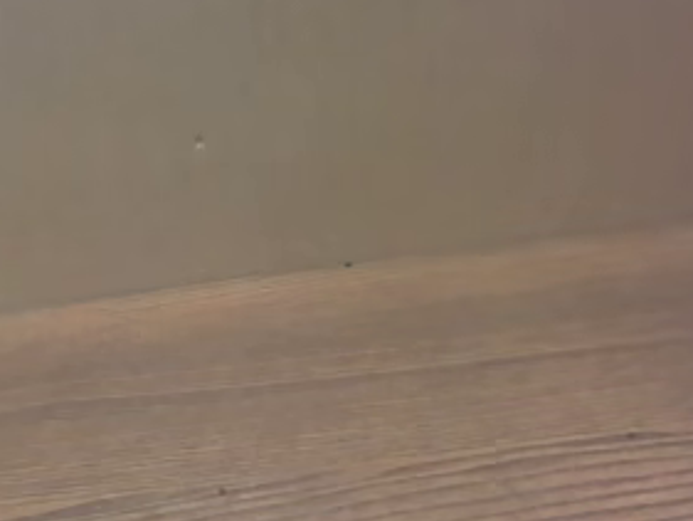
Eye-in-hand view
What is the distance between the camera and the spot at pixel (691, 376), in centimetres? ~48.1 cm
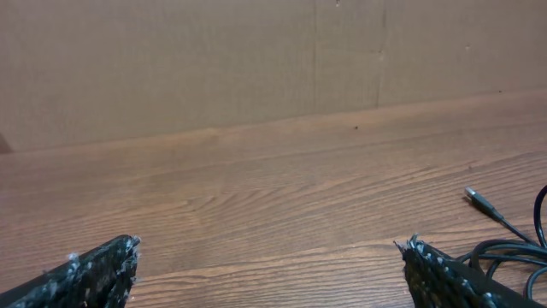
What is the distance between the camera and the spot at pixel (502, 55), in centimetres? ~62.0 cm
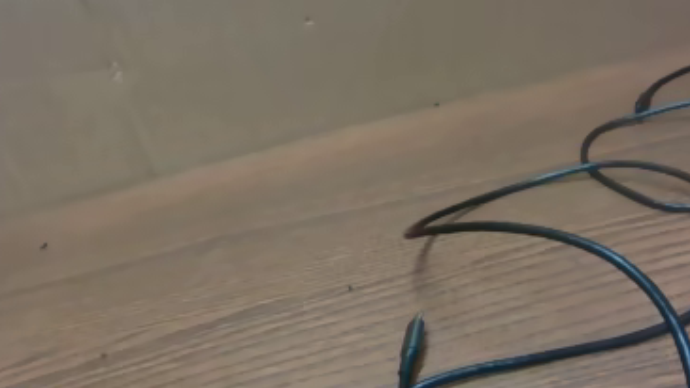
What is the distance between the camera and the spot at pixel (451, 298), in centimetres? ~37.1 cm
